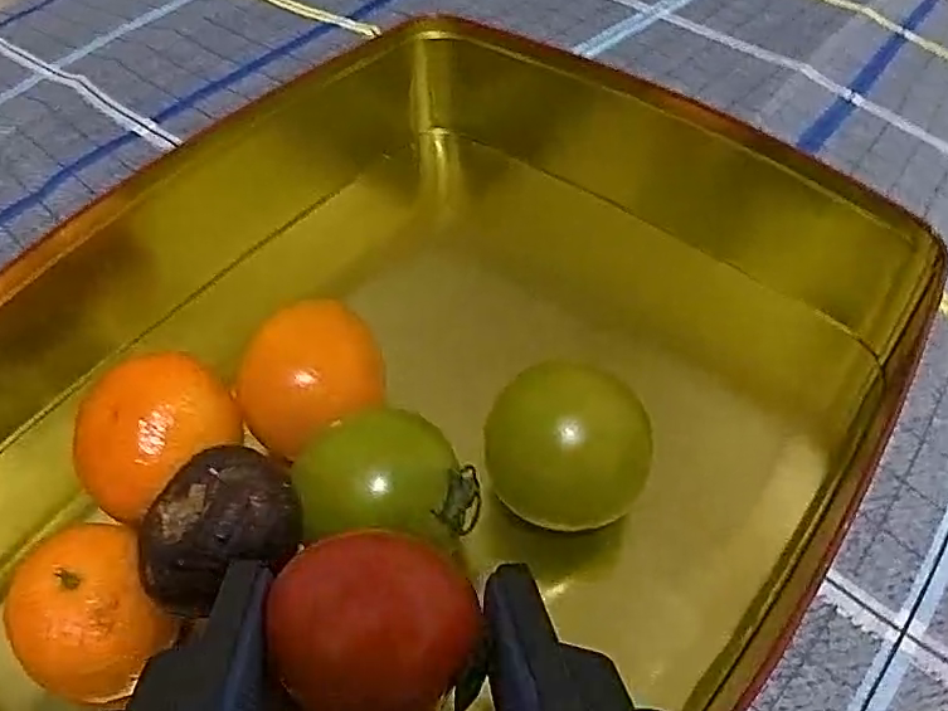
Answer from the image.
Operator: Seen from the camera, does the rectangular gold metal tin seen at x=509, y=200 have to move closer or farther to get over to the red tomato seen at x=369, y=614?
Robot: Closer
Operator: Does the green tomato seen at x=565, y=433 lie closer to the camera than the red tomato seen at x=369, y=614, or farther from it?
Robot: Farther
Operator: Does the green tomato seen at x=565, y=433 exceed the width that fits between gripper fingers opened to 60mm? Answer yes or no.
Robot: No
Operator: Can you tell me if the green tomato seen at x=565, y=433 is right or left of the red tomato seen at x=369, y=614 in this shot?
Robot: Right
